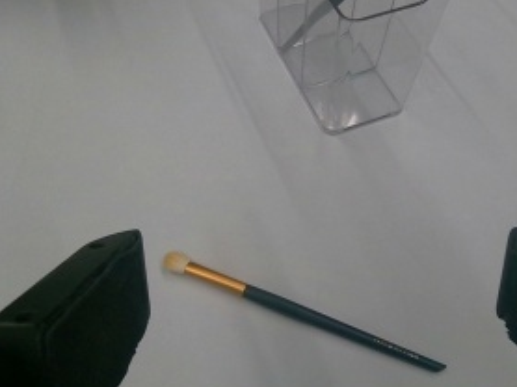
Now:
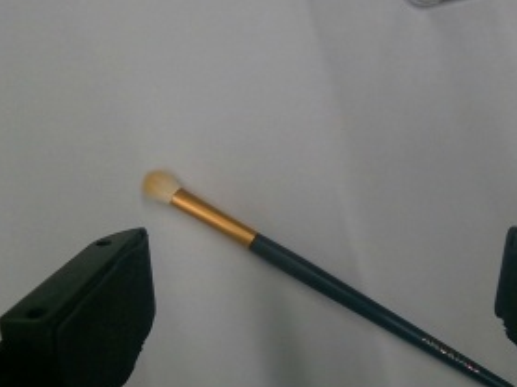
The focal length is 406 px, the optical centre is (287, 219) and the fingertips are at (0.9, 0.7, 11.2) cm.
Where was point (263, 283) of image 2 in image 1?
[255, 321]
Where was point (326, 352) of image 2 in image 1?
[309, 365]
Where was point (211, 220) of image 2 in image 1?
[213, 279]
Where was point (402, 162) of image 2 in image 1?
[343, 227]
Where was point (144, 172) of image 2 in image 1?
[163, 253]
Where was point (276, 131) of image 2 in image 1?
[253, 217]
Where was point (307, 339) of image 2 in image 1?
[294, 358]
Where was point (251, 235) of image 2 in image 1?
[243, 286]
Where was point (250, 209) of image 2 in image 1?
[241, 272]
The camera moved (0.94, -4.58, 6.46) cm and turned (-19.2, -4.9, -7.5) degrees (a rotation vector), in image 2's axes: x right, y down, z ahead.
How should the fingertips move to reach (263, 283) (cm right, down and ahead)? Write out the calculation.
Same point in image 1: (255, 321)
Lens distortion: small
Without the rotation = (255, 321) rotated by (19.2, 4.9, 7.5) degrees = (287, 180)
Disparity in y = 180 − 283 = -103 px
Pixels from centre = 180 − 219 = -39 px
Depth = (focal length × move down − pixels from centre × move ahead) ÷ disparity = (406 × (-4.58) − (-39) × 6.46) ÷ (-103) = (-1859.48 − (-251.94)) ÷ (-103) = -1607.54 ÷ (-103) = 15.6 cm
Right of the camera = (x − centre x) × depth ÷ focal length = (263 − 287) × 15.6 ÷ 406 = -0.9 cm
Down from the camera = (y − centre y) × depth ÷ focal length = (283 − 219) × 15.6 ÷ 406 = 2.5 cm
From the fingertips = (right, down, depth) − fingertips = (-0.9, 2.5, 15.6) − (0.9, 0.7, 11.2) = (-1.8, 1.8, 4.4) cm
Between the fingers? no
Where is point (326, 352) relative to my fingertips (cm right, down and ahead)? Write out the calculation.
Same point in image 1: (309, 365)
Lens distortion: small
Without the rotation = (309, 365) rotated by (19.2, 4.9, 7.5) degrees = (332, 228)
Disparity in y = 228 − 352 = -124 px
Pixels from centre = 228 − 219 = 9 px
Depth = (focal length × move down − pixels from centre × move ahead) ÷ disparity = (406 × (-4.58) − 9 × 6.46) ÷ (-124) = (-1859.48 − 58.14) ÷ (-124) = -1917.62 ÷ (-124) = 15.5 cm
Right of the camera = (x − centre x) × depth ÷ focal length = (326 − 287) × 15.5 ÷ 406 = 1.5 cm
Down from the camera = (y − centre y) × depth ÷ focal length = (352 − 219) × 15.5 ÷ 406 = 5.1 cm
From the fingertips = (right, down, depth) − fingertips = (1.5, 5.1, 15.5) − (0.9, 0.7, 11.2) = (0.6, 4.4, 4.3) cm
Between the fingers? no
